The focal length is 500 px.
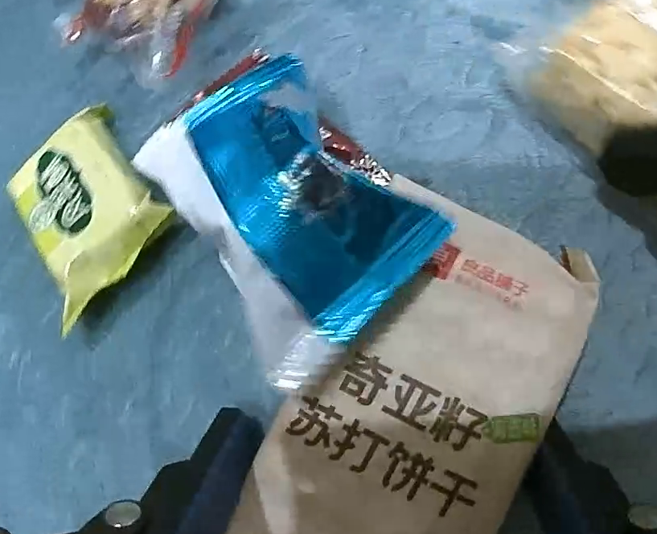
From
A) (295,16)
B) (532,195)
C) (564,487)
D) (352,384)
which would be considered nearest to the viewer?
(564,487)

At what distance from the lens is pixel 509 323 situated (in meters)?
0.099

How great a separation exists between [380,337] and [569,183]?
7.1 centimetres

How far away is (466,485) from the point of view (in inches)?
3.52

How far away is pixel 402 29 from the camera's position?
150 mm

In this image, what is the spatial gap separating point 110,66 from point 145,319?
0.105m

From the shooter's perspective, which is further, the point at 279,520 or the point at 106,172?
the point at 106,172

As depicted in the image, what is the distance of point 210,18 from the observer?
0.165 metres

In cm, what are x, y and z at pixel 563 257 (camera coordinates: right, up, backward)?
(5.8, 0.3, -11.3)

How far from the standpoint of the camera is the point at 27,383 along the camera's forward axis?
133mm

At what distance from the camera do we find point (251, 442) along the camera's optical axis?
104 millimetres

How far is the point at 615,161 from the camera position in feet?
0.321

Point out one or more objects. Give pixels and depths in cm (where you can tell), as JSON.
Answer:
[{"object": "green packet", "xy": [84, 206], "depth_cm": 13.1}, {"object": "blue foil snack", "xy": [301, 198]}, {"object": "brown soda cracker pack", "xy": [406, 471], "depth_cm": 9.2}]

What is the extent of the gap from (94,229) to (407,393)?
0.095 m

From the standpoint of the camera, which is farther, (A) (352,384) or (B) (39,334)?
(B) (39,334)

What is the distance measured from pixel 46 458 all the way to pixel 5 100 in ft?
0.501

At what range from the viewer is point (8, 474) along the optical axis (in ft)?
0.411

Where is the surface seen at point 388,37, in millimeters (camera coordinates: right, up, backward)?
(18, 75, -149)
